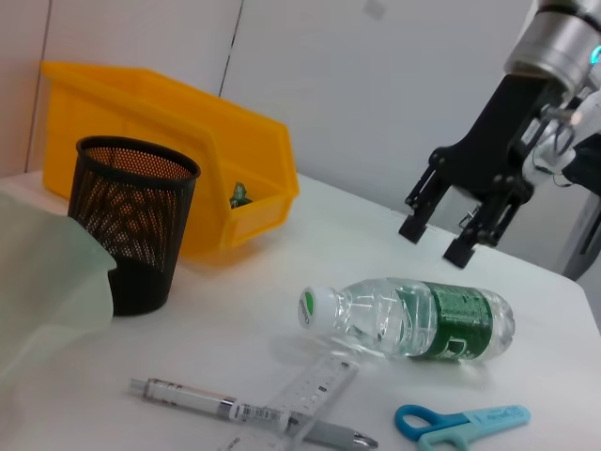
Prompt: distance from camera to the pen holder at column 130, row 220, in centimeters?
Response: roughly 37.5 cm

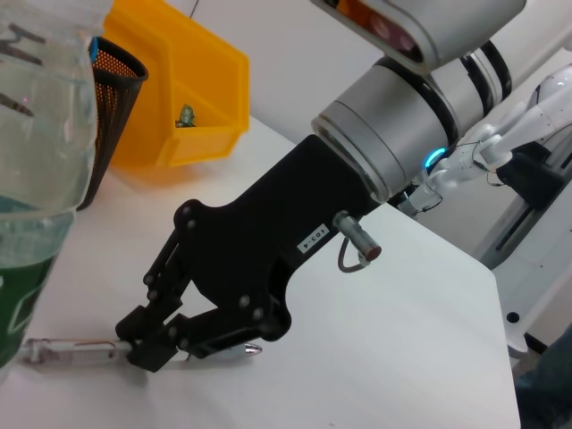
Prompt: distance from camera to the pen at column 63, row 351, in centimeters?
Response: roughly 26.9 cm

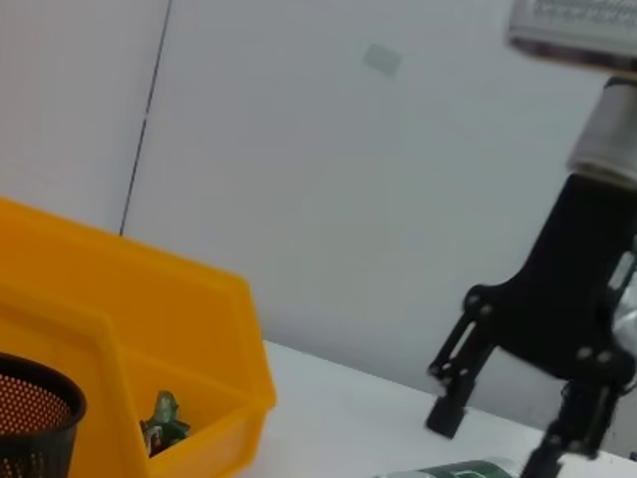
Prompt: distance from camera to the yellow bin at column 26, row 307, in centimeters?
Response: roughly 43.3 cm

